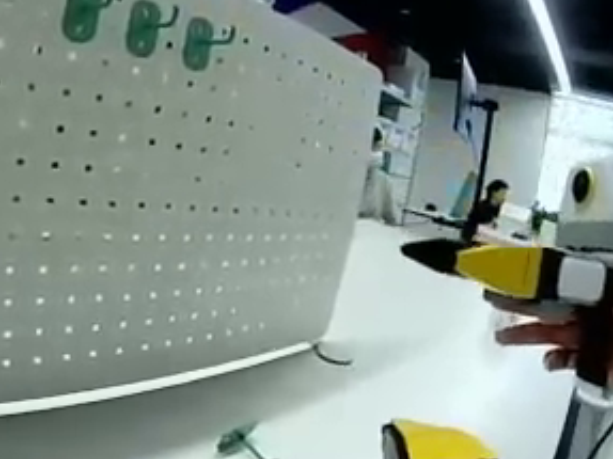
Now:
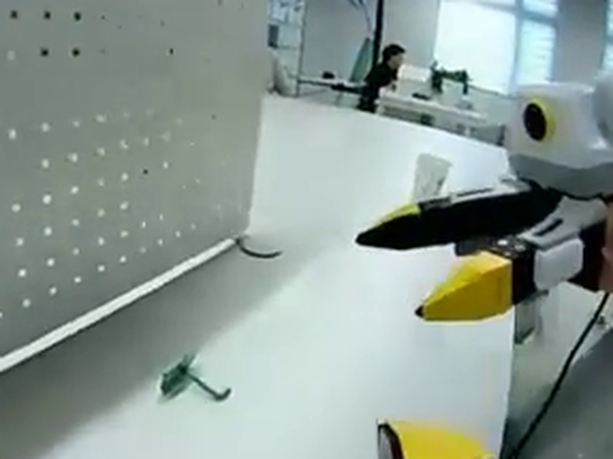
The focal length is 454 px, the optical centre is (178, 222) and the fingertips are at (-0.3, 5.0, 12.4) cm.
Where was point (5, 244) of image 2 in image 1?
[87, 297]
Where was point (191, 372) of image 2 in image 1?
[247, 440]
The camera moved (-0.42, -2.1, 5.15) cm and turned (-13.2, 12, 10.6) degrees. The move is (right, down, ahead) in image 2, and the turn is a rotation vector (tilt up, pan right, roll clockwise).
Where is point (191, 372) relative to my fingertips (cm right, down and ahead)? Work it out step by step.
Same point in image 1: (247, 440)
Lens distortion: too large to triangulate
Estimated depth ~ 32.8 cm
Right of the camera ~ 1.0 cm
Down from the camera ~ 11.3 cm
From the fingertips = (right, down, depth) - fingertips = (1.0, 11.3, 32.8) - (-0.3, 5.0, 12.4) = (1.3, 6.3, 20.4) cm
Would closing now pinch that exact spot? no
